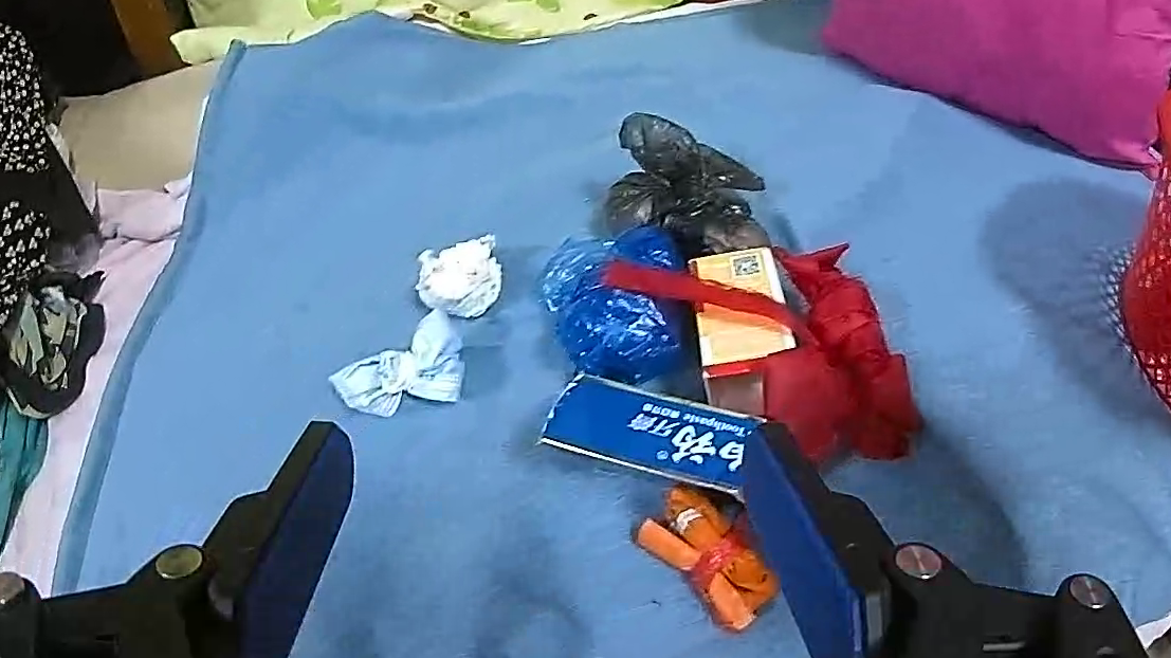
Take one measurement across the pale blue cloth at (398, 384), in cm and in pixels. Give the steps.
Actual size ≈ 7.3 cm
Endpoints: (357, 411), (461, 344)
Size in the image = √((461 − 357)² + (411 − 344)²) = 124 px
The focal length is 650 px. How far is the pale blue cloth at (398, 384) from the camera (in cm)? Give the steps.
Distance = focal length × actual size / size in the image = 650 × 7.3 / 124 = 38.3 cm
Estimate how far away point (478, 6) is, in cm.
84.8
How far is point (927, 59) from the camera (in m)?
0.498
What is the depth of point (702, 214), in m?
0.377
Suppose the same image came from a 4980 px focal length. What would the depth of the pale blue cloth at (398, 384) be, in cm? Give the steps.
Distance = focal length × actual size / size in the image = 4980 × 7.3 / 124 = 293.2 cm
